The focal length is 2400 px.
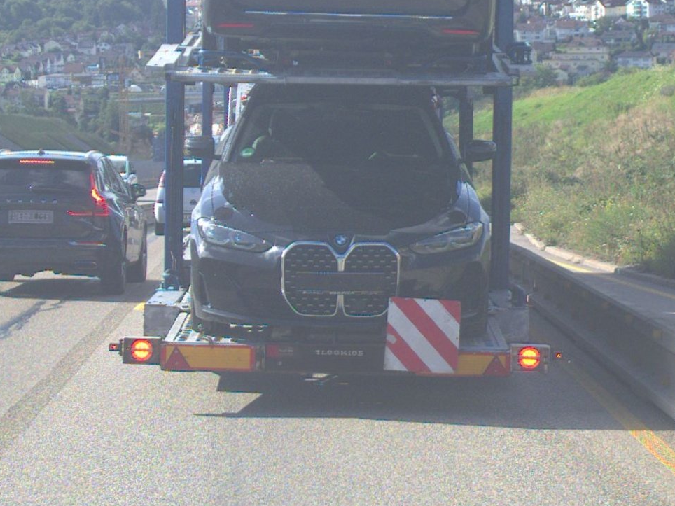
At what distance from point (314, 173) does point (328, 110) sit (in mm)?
1138

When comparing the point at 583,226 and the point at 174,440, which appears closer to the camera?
the point at 174,440

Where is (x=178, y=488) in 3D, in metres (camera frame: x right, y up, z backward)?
(-0.74, -1.09, -11.15)

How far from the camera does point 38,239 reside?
25911 mm

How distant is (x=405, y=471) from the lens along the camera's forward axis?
38.9ft

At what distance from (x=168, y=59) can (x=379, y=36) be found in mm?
1325

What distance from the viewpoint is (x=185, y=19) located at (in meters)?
17.3

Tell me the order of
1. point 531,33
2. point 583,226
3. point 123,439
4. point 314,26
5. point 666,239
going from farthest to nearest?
point 583,226
point 666,239
point 531,33
point 314,26
point 123,439

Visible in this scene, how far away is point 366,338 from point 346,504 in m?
4.94

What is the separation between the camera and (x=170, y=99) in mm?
14307

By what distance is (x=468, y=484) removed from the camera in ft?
36.7

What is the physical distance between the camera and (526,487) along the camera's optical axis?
36.8 feet

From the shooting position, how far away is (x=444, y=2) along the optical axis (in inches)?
565

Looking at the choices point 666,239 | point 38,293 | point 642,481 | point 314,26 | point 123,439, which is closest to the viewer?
point 642,481

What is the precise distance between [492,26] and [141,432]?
3262 millimetres

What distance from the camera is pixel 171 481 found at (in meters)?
11.4

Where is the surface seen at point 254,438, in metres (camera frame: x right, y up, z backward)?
(-0.46, -1.01, -13.17)

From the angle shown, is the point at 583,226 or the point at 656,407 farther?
the point at 583,226

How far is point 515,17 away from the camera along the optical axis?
58.3ft

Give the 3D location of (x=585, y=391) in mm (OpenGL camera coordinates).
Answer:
(1647, -912, -15965)

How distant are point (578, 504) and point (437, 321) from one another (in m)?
3.25

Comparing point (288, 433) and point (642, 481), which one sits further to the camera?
point (288, 433)

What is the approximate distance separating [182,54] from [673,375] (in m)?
3.78
